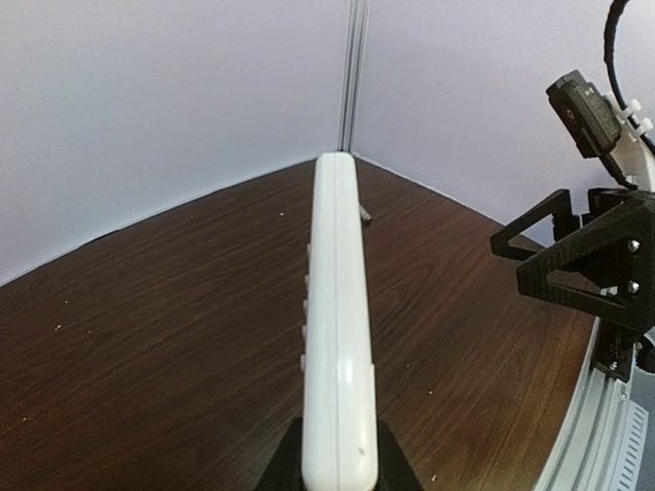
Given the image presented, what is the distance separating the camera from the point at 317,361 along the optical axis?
0.08m

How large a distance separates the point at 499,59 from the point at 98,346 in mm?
826

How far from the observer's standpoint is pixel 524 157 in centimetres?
60.9

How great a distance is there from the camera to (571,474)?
254mm

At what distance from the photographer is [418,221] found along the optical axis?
2.055ft

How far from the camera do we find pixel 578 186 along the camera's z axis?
0.55 m

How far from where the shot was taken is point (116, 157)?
0.50 metres

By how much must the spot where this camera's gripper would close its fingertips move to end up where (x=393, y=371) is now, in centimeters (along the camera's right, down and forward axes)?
(6.3, 7.6, 27.1)

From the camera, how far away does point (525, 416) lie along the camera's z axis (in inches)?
12.42

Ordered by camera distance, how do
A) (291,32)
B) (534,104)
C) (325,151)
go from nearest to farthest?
(534,104) < (291,32) < (325,151)

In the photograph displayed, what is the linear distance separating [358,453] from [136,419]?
12.91 inches

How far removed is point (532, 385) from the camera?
1.147 feet

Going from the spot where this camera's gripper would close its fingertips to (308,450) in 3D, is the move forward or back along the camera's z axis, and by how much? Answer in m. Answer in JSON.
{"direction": "back", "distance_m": 0.028}

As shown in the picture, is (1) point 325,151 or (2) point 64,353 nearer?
(2) point 64,353

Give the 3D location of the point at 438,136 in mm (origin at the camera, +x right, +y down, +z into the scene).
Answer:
(236, -273, 735)

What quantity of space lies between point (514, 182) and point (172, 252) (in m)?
0.67

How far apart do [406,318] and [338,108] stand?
0.64m

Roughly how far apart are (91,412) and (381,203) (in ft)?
1.95

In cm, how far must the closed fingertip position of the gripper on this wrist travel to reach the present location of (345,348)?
3.3

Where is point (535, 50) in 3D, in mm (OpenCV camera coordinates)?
(380, -390, 498)

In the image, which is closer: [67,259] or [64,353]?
[64,353]

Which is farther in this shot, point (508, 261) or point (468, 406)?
point (508, 261)

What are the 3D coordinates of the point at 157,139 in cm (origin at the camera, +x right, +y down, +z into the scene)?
(-32.6, -21.2, 54.7)

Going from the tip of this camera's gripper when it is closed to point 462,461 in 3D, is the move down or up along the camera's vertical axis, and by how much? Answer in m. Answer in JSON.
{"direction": "down", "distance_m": 0.148}

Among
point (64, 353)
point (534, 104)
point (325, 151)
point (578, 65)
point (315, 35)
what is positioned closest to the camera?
point (64, 353)

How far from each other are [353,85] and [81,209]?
27.54 inches

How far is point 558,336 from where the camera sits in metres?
0.41
